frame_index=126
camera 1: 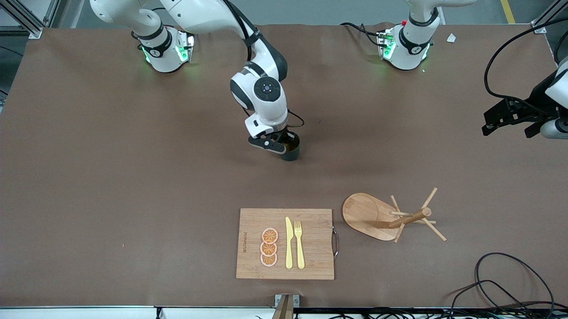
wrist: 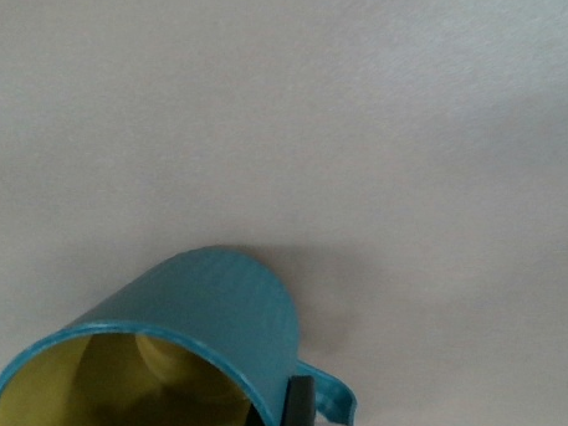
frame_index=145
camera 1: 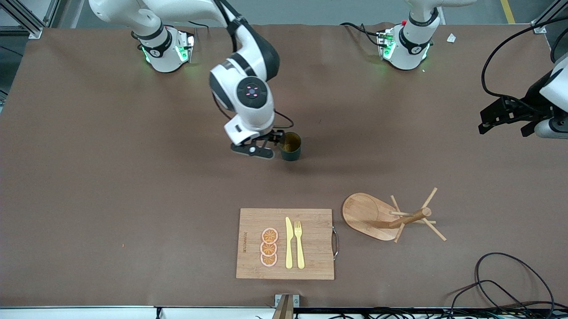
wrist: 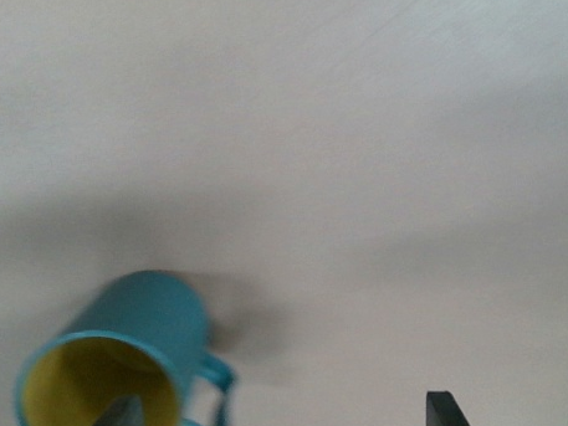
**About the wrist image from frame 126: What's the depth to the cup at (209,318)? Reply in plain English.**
Its depth is about 139 mm.

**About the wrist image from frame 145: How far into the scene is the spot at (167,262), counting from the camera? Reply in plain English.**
Depth: 312 mm.

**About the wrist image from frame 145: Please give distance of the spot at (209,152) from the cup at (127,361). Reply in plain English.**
Close to 140 mm.

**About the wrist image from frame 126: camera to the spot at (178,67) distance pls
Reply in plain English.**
Somewhere near 199 mm.

